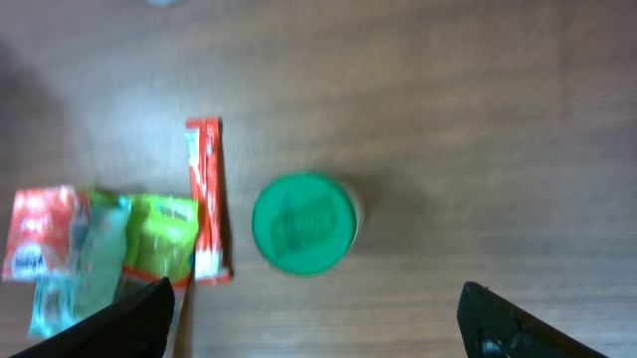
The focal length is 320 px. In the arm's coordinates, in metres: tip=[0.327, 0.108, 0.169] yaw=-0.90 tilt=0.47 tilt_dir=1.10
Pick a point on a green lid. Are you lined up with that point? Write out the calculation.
Green lid: at (304, 215)
Going straight down, the gripper lands at: (350, 236)
Offset right in the image ≈ -0.028 m
Offset up in the image ≈ 0.012 m
Image right, in the arm's axes = (cos(yaw), sin(yaw)) = (cos(-0.90), sin(-0.90)) = (0.622, -0.783)
Image up, in the arm's axes = (-sin(yaw), cos(yaw)) = (0.783, 0.622)
Move = offset right × image right + offset up × image up = -0.028 × (0.622, -0.783) + 0.012 × (0.783, 0.622) = (-0.008, 0.029) m
New position = tip + move = (0.327, 0.108) + (-0.008, 0.029) = (0.319, 0.137) m
Length of the move = √((-0.008)² + 0.029²) = 0.030 m
Lined up (within 0.02 m)? 0.030 ≥ 0.02, so no
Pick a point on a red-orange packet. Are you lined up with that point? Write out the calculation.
Red-orange packet: at (211, 271)
Going straight down, the gripper lands at: (350, 236)
Offset right in the image ≈ -0.133 m
Offset up in the image ≈ -0.052 m
Image right, in the arm's axes = (cos(yaw), sin(yaw)) = (cos(-0.90), sin(-0.90)) = (0.622, -0.783)
Image up, in the arm's axes = (-sin(yaw), cos(yaw)) = (0.783, 0.622)
Move = offset right × image right + offset up × image up = -0.133 × (0.622, -0.783) + (-0.052) × (0.783, 0.622) = (-0.123, 0.072) m
New position = tip + move = (0.327, 0.108) + (-0.123, 0.072) = (0.204, 0.180) m
Length of the move = √((-0.123)² + 0.072²) = 0.143 m
Lined up (within 0.02 m)? 0.143 ≥ 0.02, so no
